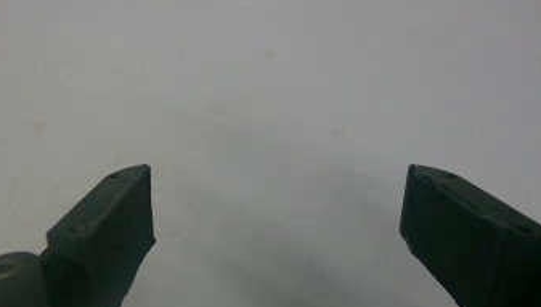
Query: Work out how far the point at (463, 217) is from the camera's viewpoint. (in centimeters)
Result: Somewhere near 7.7 centimeters.
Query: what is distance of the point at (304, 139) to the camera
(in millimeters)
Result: It's roughly 161 millimeters from the lens.
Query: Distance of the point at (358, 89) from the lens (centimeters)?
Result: Estimated at 17.6 centimeters.
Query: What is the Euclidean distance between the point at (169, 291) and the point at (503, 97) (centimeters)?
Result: Looks like 17.4 centimeters.
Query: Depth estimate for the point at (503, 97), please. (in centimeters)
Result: Estimated at 17.4 centimeters.
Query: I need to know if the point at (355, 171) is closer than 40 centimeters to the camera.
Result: yes
